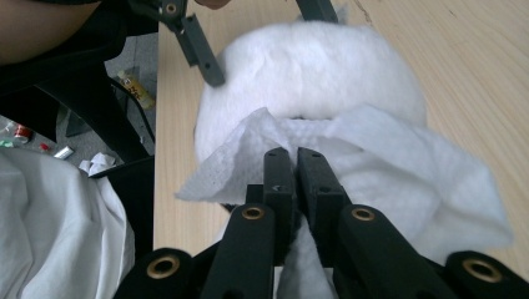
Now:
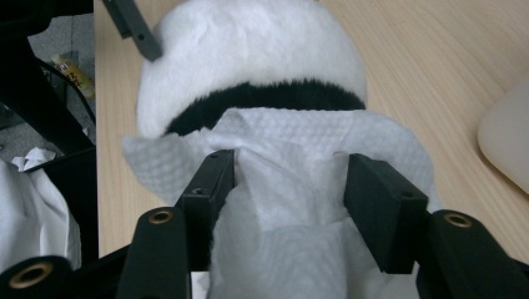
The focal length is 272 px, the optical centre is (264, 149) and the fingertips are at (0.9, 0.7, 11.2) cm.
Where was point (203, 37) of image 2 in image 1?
[260, 72]
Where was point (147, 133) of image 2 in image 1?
[203, 159]
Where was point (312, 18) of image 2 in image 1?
[369, 51]
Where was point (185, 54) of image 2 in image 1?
[242, 87]
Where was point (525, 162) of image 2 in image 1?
out of view
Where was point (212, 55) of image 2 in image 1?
[268, 89]
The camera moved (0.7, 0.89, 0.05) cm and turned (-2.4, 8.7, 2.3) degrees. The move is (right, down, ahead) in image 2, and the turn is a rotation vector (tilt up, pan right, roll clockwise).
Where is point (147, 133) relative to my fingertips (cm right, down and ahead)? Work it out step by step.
In image 1: (203, 159)
Lens distortion: small
Without the rotation = (203, 159) rotated by (2.4, -8.7, -2.3) degrees = (158, 151)
Shift in y = 151 - 133 = 18 px
Pixels from centre = 151 - 149 = 2 px
Depth = (focal length * move down - pixels from centre * move ahead) / shift = (272 * 0.89 - 2 * 0.05) / 18 = (242.08 - 0.1) / 18 = 241.98 / 18 = 13.4 cm
Right of the camera = (x - centre x) * depth / focal length = (147 - 264) * 13.4 / 272 = -5.8 cm
Down from the camera = (y - centre y) * depth / focal length = (133 - 149) * 13.4 / 272 = -0.8 cm
From the fingertips = (right, down, depth) - fingertips = (-5.8, -0.8, 13.4) - (0.9, 0.7, 11.2) = (-6.7, -1.5, 2.2) cm
Between the fingers? no
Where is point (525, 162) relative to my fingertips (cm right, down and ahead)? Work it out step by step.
In image 1: out of view, so can't triangulate
Depth by eye ~ 17.9 cm
Right of the camera = (x - centre x) * depth / focal length = (525 - 264) * 17.9 / 272 = 17.2 cm
Down from the camera = (y - centre y) * depth / focal length = (162 - 149) * 17.9 / 272 = 0.9 cm
From the fingertips = (right, down, depth) - fingertips = (17.2, 0.9, 17.9) - (0.9, 0.7, 11.2) = (16.3, 0.2, 6.7) cm
Between the fingers? no
